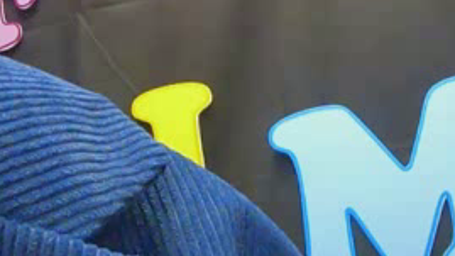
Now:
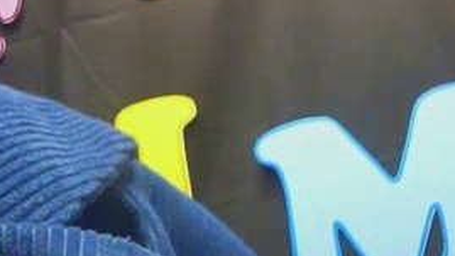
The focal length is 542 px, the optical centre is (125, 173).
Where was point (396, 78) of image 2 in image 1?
[408, 69]
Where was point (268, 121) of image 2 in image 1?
[282, 109]
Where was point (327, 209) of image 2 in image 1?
[339, 196]
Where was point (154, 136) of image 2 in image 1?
[170, 122]
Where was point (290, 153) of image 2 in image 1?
[303, 140]
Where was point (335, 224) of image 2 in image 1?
[347, 211]
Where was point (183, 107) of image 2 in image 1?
[199, 94]
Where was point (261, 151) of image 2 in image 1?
[275, 138]
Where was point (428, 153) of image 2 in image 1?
[439, 143]
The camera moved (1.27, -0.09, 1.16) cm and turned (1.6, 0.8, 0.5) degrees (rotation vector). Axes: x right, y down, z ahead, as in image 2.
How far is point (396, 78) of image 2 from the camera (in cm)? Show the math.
Same point in image 1: (408, 69)
Lens distortion: too large to triangulate
Estimated depth ≈ 67.1 cm
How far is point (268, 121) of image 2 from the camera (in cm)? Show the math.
Same point in image 1: (282, 109)
Lens distortion: too large to triangulate
Estimated depth ≈ 73.4 cm
